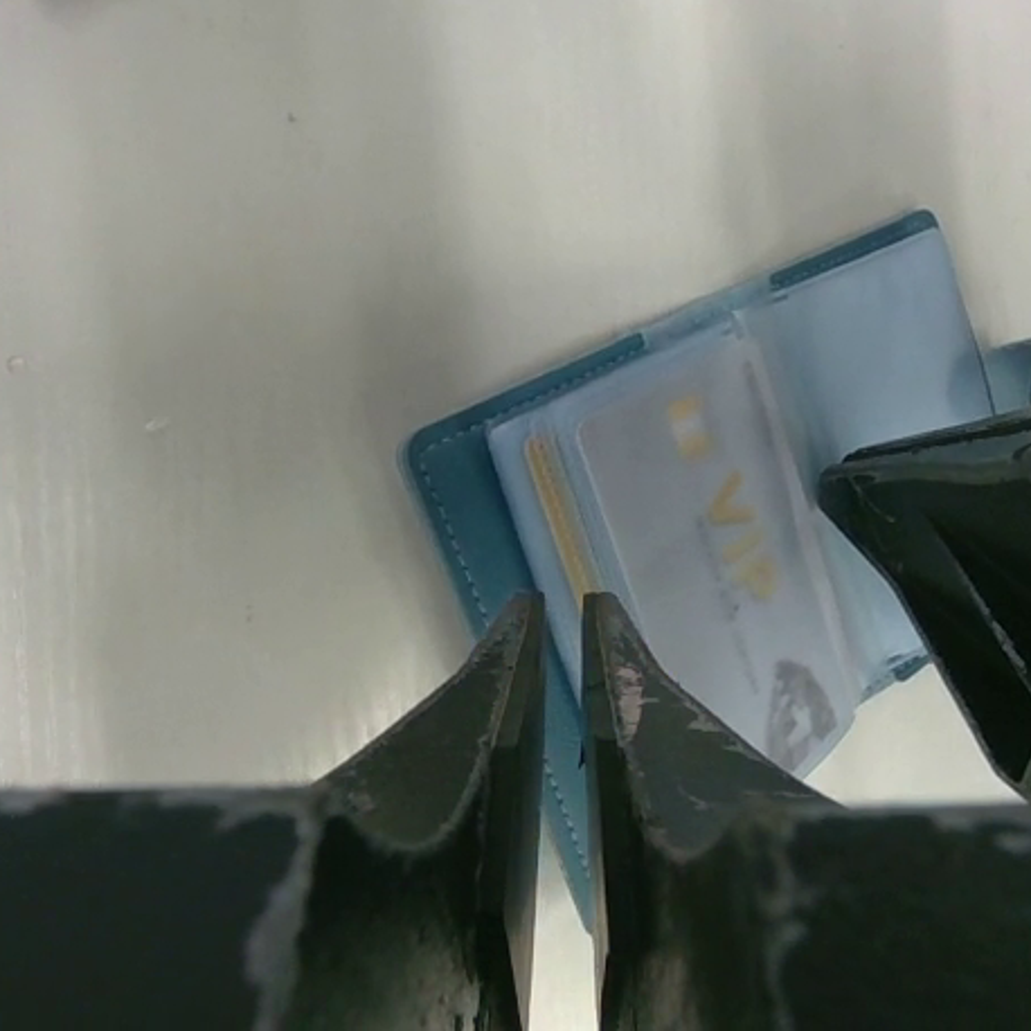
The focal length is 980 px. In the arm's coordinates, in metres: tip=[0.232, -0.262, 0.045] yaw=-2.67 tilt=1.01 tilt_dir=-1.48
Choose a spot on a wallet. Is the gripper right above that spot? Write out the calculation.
Wallet: pixel (617, 480)
Spot straight below the gripper: (465, 598)
Offset right in the image ≈ 0.027 m
Offset up in the image ≈ 0.021 m
Image right, in the arm's axes = (cos(yaw), sin(yaw)) = (cos(-2.67), sin(-2.67)) = (-0.891, -0.454)
Image up, in the arm's axes = (-sin(yaw), cos(yaw)) = (0.454, -0.891)
Move = offset right · image right + offset up · image up = 0.027 · (-0.891, -0.454) + 0.021 · (0.454, -0.891) = (-0.015, -0.031) m
Goal = tip + move = (0.232, -0.262) + (-0.015, -0.031) = (0.217, -0.293) m
Distance to move = √((-0.015)² + (-0.031)²) = 0.034 m
Lined up (within 0.02 m)? 0.034 ≥ 0.02, so no
